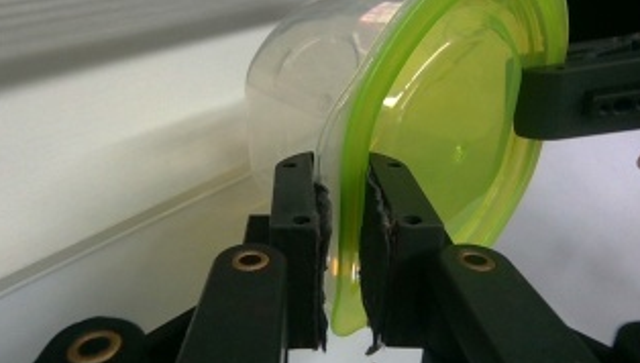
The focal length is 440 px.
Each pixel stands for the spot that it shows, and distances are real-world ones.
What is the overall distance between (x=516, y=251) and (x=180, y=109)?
0.644 ft

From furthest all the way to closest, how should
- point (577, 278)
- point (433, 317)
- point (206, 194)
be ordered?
1. point (577, 278)
2. point (206, 194)
3. point (433, 317)

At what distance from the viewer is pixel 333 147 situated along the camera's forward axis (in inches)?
3.88

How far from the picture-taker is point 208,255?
0.603 ft

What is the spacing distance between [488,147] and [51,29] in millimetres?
201

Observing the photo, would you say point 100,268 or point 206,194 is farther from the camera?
point 206,194

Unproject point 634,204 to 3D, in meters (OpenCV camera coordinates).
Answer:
(0.224, 0.017, 0.326)

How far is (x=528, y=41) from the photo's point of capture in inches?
5.57

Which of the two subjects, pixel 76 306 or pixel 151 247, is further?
pixel 151 247

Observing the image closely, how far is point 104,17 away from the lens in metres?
0.22

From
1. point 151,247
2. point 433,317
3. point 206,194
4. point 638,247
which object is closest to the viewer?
point 433,317

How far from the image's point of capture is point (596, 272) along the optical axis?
26.8 centimetres

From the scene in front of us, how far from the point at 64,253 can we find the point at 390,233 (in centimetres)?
12.7

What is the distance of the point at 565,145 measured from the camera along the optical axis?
340 mm

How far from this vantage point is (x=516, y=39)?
0.459 feet

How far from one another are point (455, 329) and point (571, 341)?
0.01 metres

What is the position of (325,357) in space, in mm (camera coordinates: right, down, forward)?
(2, 70, 177)

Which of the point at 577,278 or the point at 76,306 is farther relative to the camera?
the point at 577,278

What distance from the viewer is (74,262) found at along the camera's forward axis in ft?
0.53

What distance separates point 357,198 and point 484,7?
0.238ft

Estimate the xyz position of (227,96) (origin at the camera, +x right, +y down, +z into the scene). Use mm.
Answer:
(-47, -43, 222)

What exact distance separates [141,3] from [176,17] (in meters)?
0.02

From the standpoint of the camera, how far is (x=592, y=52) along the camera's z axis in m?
0.14
